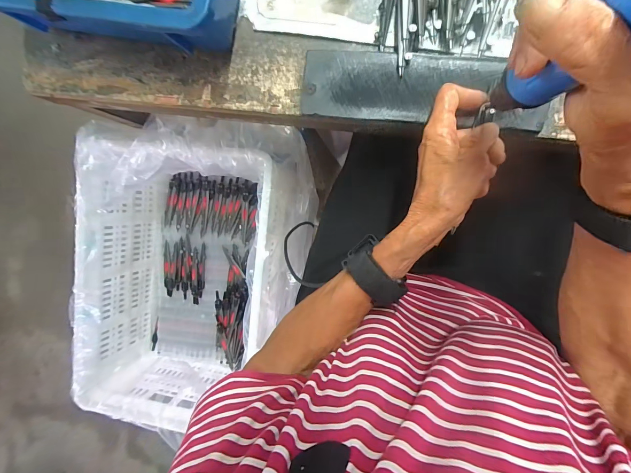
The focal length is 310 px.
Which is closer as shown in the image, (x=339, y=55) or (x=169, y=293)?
(x=339, y=55)

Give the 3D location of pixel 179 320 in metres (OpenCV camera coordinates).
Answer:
(-0.318, 0.197, 0.718)

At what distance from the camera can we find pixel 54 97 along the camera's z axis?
1.161 ft

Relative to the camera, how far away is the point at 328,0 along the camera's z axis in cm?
29.2

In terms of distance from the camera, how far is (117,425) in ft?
3.885

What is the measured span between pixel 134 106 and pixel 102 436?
1375 millimetres

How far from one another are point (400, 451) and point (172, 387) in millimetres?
583

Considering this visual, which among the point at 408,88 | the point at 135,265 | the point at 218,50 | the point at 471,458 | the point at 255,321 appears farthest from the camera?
the point at 135,265

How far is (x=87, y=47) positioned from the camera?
33.6cm

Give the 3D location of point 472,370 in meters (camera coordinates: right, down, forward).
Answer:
(0.118, 0.101, 0.230)

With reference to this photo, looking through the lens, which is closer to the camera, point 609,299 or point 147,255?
point 609,299

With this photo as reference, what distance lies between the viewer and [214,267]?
2.240 feet

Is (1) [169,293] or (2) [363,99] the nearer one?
(2) [363,99]

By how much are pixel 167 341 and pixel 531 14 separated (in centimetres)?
80.9

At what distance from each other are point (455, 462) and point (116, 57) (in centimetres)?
46.7

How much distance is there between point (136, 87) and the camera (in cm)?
33.1

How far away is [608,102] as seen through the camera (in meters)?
0.117

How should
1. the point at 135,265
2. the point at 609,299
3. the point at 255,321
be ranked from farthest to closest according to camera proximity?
the point at 135,265 > the point at 255,321 > the point at 609,299

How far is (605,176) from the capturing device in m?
0.165

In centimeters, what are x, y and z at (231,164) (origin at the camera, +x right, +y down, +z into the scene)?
(-13.0, -11.1, 47.1)

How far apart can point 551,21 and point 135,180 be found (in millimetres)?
539

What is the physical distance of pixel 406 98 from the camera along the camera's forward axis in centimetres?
27.8

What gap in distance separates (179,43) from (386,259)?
0.916 ft
